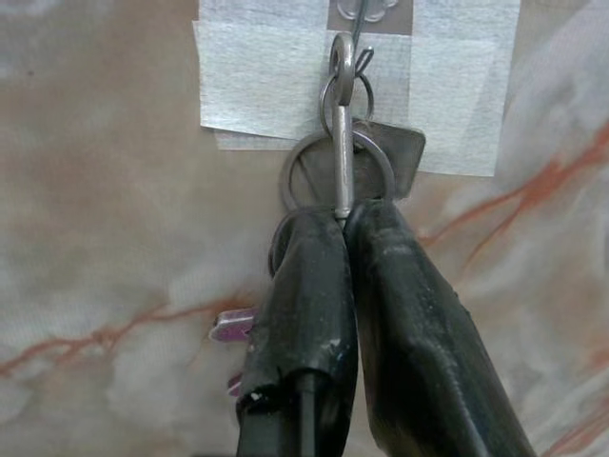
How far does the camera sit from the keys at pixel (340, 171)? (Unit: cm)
~10.7 cm
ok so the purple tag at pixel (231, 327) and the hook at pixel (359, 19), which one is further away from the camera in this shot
the purple tag
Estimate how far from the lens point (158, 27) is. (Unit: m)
~0.095 m
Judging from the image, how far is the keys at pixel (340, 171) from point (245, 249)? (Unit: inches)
~1.6 in
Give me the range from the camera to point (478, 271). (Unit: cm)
~14.8 cm
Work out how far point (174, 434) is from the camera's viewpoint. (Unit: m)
~0.153 m
